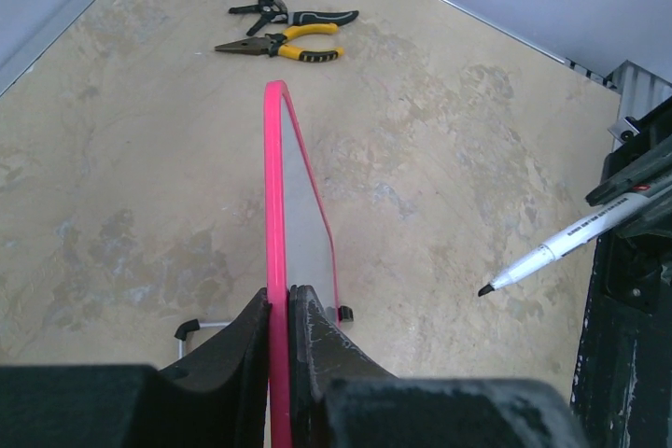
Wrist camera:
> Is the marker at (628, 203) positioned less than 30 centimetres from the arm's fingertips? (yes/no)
yes
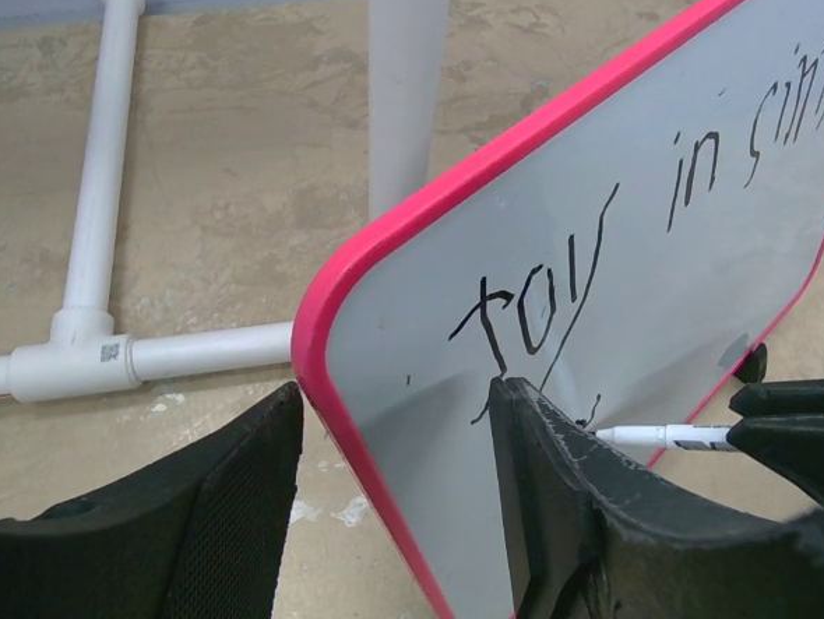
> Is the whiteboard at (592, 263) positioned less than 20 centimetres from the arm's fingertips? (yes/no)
yes
